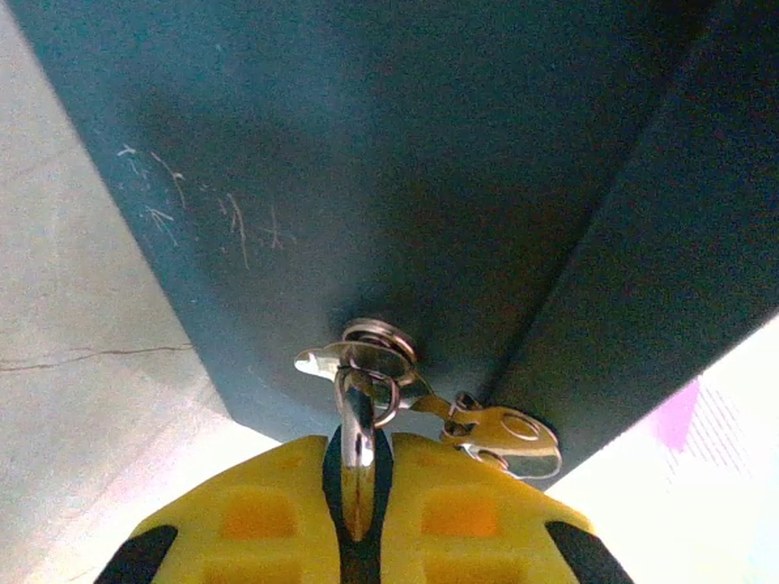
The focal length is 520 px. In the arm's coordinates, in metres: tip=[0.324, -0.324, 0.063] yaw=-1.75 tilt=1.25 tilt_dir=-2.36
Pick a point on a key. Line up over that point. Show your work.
Key: pixel (357, 414)
Spot straight below the gripper: (155, 380)
Error right in the image ≈ 0.003 m
Error up in the image ≈ 0.023 m (measured in the arm's xy plane; from this camera angle, the point appears below the landing spot)
Image right, in the arm's axes = (cos(yaw), sin(yaw)) = (cos(-1.75), sin(-1.75)) = (-0.178, -0.984)
Image up, in the arm's axes = (-sin(yaw), cos(yaw)) = (0.984, -0.178)
Move = error right × image right + error up × image up = 0.003 × (-0.178, -0.984) + 0.023 × (0.984, -0.178) = (0.022, -0.007) m
New position = tip + move = (0.324, -0.324) + (0.022, -0.007) = (0.346, -0.331) m
Distance to move = √(0.022² + (-0.007)²) = 0.023 m
Lined up before moving (within 0.02 m)? 0.023 ≥ 0.02, so no
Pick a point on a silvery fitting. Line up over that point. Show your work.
Silvery fitting: pixel (381, 340)
Spot straight below the gripper: (155, 380)
Error right in the image ≈ 0.013 m
Error up in the image ≈ 0.029 m
Image right, in the arm's axes = (cos(yaw), sin(yaw)) = (cos(-1.75), sin(-1.75)) = (-0.178, -0.984)
Image up, in the arm's axes = (-sin(yaw), cos(yaw)) = (0.984, -0.178)
Move = error right × image right + error up × image up = 0.013 × (-0.178, -0.984) + 0.029 × (0.984, -0.178) = (0.026, -0.018) m
New position = tip + move = (0.324, -0.324) + (0.026, -0.018) = (0.350, -0.342) m
Distance to move = √(0.026² + (-0.018)²) = 0.032 m
Lined up before moving (within 0.02 m)? 0.032 ≥ 0.02, so no
